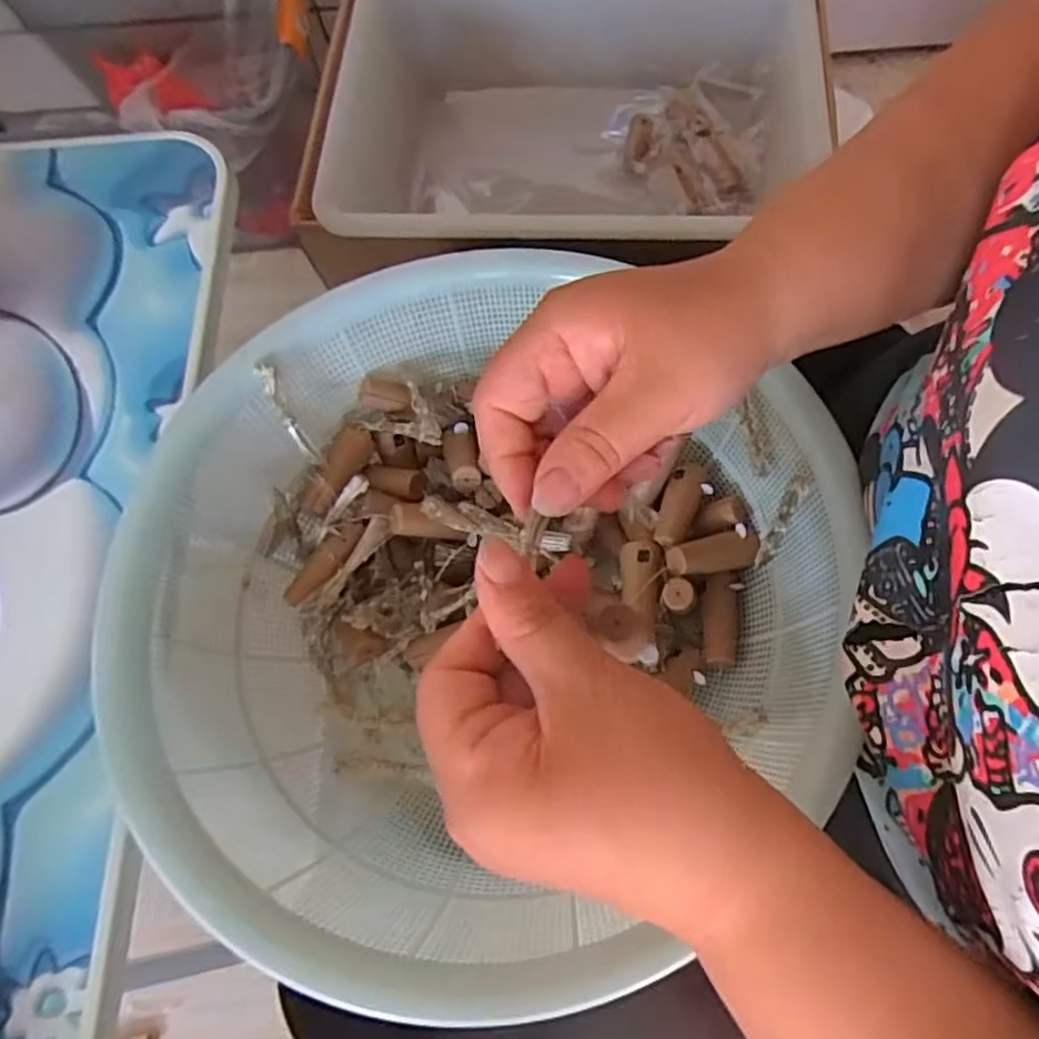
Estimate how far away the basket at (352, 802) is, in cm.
35.4
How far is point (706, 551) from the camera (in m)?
0.378
